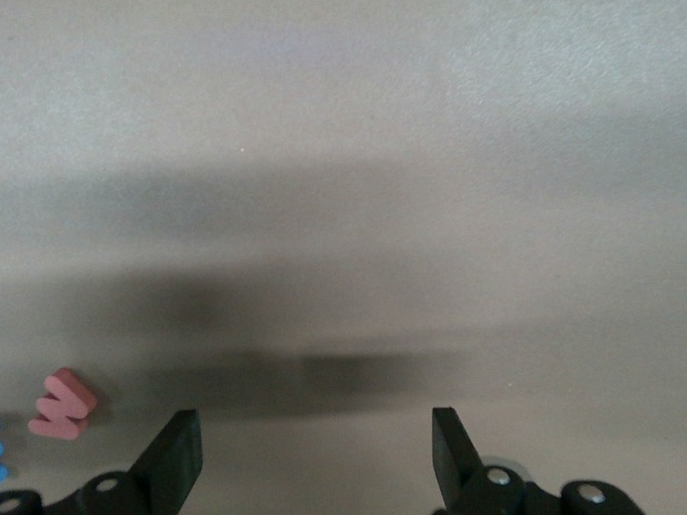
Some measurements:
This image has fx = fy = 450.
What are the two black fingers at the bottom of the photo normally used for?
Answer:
They are used for gripping and holding objects.
What distance separates the surface at column 379, row 7 from the camera (inches)? Number only.
Answer:
6
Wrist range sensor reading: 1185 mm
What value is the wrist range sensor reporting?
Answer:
The wrist range sensor is reporting 1185 mm.
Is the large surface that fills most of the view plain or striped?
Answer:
Plain
I'm trying to tell which is farther from the camera, the surface at column 469, row 214 or the red letter at column 63, row 402.
Answer:
red letter at column 63, row 402
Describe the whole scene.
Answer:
A mostly bare, greyish surface with soft shadows and a slight sheen fills the view. A small red zigzag-shaped piece lies near the left side, with part of a blue piece at the edge beside it. Two black gripper fingers reach in from the bottom.
